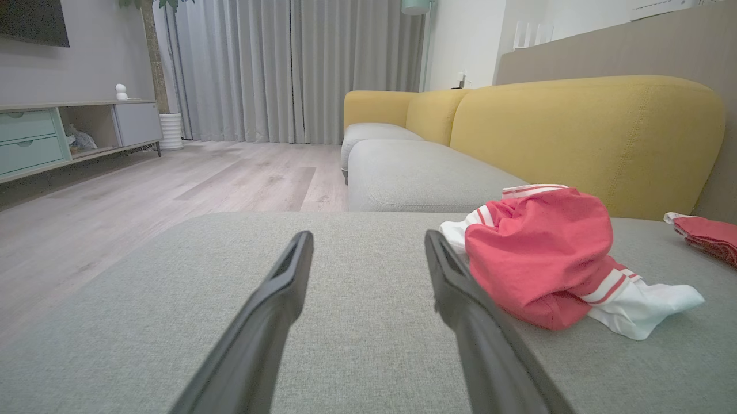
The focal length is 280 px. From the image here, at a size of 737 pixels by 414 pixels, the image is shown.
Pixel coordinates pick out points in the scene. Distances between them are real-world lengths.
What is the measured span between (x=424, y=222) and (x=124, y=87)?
310.5 cm

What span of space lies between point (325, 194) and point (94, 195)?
1357 millimetres

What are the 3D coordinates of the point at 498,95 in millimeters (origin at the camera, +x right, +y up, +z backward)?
(571, 545, -1223)

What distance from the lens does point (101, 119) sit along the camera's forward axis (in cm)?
201.4

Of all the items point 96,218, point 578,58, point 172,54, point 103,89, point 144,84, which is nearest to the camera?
point 578,58

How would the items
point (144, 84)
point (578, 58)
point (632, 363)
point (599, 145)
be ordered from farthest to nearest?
point (144, 84) → point (578, 58) → point (599, 145) → point (632, 363)

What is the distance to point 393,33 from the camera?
11.088ft

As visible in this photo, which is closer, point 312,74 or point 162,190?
point 162,190

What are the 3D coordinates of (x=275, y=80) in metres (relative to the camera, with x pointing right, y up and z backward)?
(-1.156, 1.727, -3.446)

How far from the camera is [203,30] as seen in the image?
3.167 meters

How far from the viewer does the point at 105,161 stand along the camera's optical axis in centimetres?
234.8

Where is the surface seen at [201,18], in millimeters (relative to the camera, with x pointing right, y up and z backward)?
(-1924, 2315, -3120)

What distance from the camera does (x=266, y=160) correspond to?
266.3cm

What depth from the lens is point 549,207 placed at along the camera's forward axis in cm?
29.6

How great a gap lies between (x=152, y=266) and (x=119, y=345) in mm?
131

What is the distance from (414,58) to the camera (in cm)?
350.8

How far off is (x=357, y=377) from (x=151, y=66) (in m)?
3.644

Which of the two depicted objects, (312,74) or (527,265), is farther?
(312,74)

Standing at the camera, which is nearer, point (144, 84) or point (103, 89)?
point (103, 89)

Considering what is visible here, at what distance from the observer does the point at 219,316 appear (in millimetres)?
254

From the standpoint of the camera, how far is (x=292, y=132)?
12.144ft

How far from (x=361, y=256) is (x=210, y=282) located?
0.171 meters

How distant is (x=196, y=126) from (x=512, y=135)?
12.508 feet
